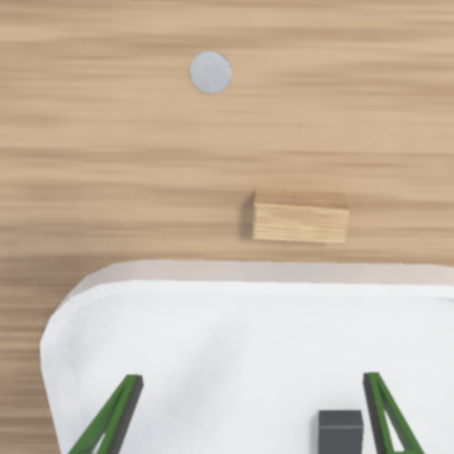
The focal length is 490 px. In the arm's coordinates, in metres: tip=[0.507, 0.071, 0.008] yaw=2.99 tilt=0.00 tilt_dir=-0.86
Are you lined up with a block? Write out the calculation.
Block: pixel (300, 216)
Going straight down, the gripper lands at: (266, 225)
Offset right in the picture ≈ 0.017 m
Offset up in the picture ≈ 0.005 m
Picture right, in the arm's axes = (cos(yaw), sin(yaw)) = (cos(2.99), sin(2.99)) = (-0.989, 0.151)
Picture up, in the arm's axes = (-sin(yaw), cos(yaw)) = (-0.151, -0.989)
Move = offset right × picture right + offset up × picture up = 0.017 × (-0.989, 0.151) + 0.005 × (-0.151, -0.989) = (-0.018, -0.002) m
New position = tip + move = (0.507, 0.071) + (-0.018, -0.002) = (0.489, 0.069) m
Length of the move = √((-0.018)² + (-0.002)²) = 0.018 m
Lined up (within 0.02 m)? 0.018 < 0.02, so yes
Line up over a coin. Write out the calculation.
Coin: pixel (210, 72)
Going straight down, the gripper lands at: (266, 225)
Offset right in the picture ≈ -0.026 m
Offset up in the picture ≈ 0.069 m
Picture right, in the arm's axes = (cos(yaw), sin(yaw)) = (cos(2.99), sin(2.99)) = (-0.989, 0.151)
Picture up, in the arm's axes = (-sin(yaw), cos(yaw)) = (-0.151, -0.989)
Move = offset right × picture right + offset up × picture up = -0.026 × (-0.989, 0.151) + 0.069 × (-0.151, -0.989) = (0.015, -0.072) m
New position = tip + move = (0.507, 0.071) + (0.015, -0.072) = (0.522, -0.001) m
Length of the move = √(0.015² + (-0.072)²) = 0.074 m
Lined up before moving (within 0.02 m)? 0.074 ≥ 0.02, so no
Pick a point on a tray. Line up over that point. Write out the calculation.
Tray: pixel (277, 377)
Going straight down, the gripper lands at: (266, 225)
Offset right in the picture ≈ 0.002 m
Offset up in the picture ≈ -0.112 m
Picture right, in the arm's axes = (cos(yaw), sin(yaw)) = (cos(2.99), sin(2.99)) = (-0.989, 0.151)
Picture up, in the arm's axes = (-sin(yaw), cos(yaw)) = (-0.151, -0.989)
Move = offset right × picture right + offset up × picture up = 0.002 × (-0.989, 0.151) + (-0.112) × (-0.151, -0.989) = (0.015, 0.111) m
New position = tip + move = (0.507, 0.071) + (0.015, 0.111) = (0.522, 0.182) m
Length of the move = √(0.015² + 0.111²) = 0.112 m
Lined up before moving (within 0.02 m)? 0.112 ≥ 0.02, so no
